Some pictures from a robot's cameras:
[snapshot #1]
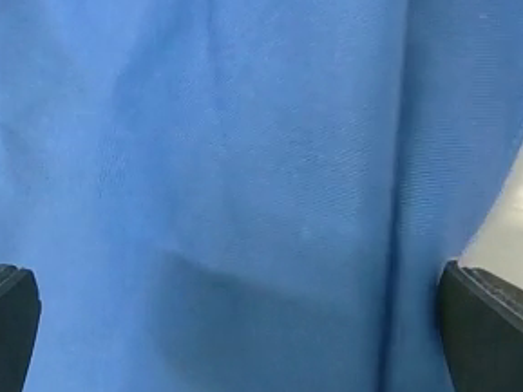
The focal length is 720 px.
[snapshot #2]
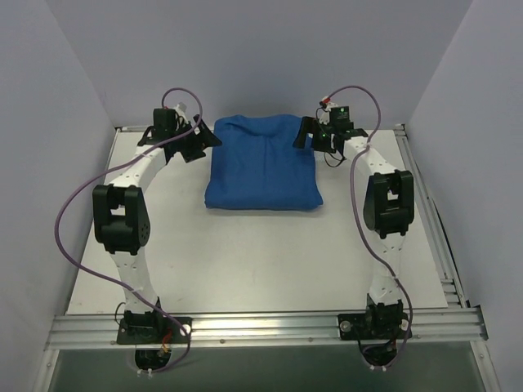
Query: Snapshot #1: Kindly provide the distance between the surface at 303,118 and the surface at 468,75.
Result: 3.7cm
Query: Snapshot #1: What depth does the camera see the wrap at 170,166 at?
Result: 17.4cm
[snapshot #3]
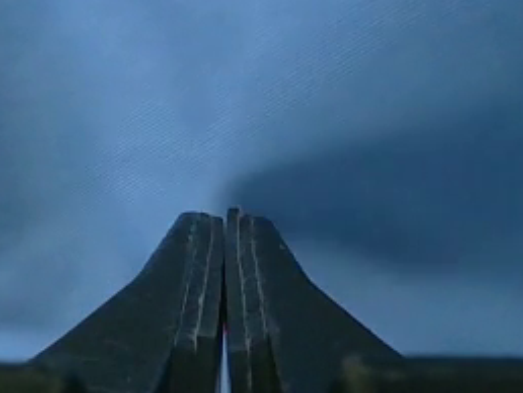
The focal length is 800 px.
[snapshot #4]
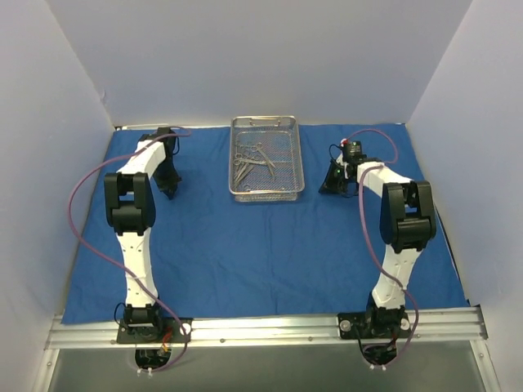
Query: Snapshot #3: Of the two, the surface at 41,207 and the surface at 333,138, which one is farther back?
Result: The surface at 41,207
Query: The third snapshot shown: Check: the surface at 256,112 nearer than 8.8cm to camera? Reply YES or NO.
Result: NO
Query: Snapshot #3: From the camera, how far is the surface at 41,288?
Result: 19.5cm
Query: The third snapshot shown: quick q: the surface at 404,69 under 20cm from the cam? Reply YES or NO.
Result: YES
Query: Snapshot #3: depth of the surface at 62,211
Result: 18.0cm
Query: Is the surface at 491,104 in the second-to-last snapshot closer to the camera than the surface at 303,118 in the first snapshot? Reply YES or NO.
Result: YES
